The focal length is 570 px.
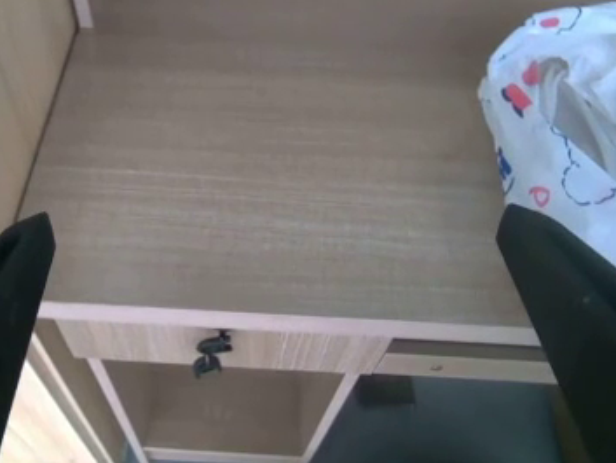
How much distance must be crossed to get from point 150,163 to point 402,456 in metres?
0.803

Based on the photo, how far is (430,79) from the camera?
1.957ft

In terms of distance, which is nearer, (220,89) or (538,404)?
(220,89)

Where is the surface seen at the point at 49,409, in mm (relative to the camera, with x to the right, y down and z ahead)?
(-301, 209, 625)

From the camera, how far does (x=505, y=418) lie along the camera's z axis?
1.138 m

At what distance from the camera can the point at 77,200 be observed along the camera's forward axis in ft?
1.466

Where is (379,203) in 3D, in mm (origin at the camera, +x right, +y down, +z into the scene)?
(57, -22, 491)

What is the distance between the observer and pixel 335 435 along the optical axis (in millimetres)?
1061

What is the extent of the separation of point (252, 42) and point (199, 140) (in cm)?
14.9

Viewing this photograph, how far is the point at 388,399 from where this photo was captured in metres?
1.121

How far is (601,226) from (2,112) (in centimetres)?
41.3

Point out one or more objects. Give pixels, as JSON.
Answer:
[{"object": "drawer key", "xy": [213, 353]}]

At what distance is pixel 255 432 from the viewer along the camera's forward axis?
93.4 cm

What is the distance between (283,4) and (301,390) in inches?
22.83

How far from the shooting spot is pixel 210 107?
529 millimetres

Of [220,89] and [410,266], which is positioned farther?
[220,89]

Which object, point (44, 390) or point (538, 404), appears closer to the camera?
point (44, 390)

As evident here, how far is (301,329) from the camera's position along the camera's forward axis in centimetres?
42.5
